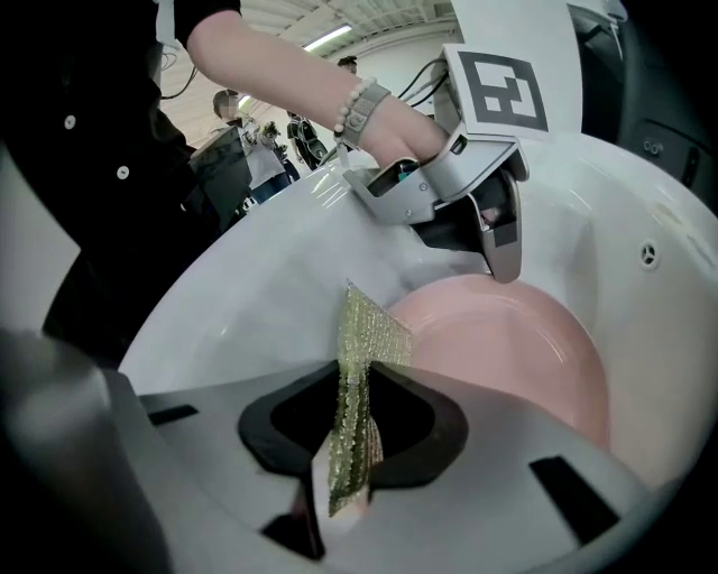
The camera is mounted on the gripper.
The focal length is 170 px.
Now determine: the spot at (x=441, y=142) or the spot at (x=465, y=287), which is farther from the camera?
the spot at (x=465, y=287)
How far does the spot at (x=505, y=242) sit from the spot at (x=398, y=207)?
89 millimetres
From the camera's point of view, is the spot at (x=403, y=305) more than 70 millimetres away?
yes
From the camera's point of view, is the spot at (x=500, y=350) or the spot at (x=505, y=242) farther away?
the spot at (x=500, y=350)
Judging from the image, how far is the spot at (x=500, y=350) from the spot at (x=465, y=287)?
76 millimetres
